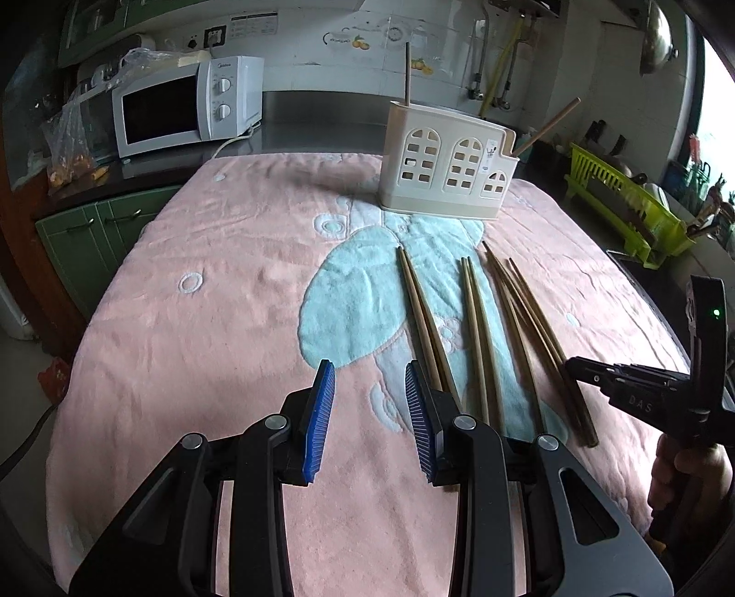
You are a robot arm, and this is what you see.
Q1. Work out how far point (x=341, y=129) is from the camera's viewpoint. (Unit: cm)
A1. 79.1cm

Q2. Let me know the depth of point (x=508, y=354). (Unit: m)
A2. 0.223m

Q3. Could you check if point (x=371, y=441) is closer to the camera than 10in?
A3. Yes

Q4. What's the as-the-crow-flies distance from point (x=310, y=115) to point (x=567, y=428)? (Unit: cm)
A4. 112.8cm

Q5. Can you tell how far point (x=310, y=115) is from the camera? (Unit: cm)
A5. 88.4cm

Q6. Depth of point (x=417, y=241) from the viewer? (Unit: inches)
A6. 12.6in

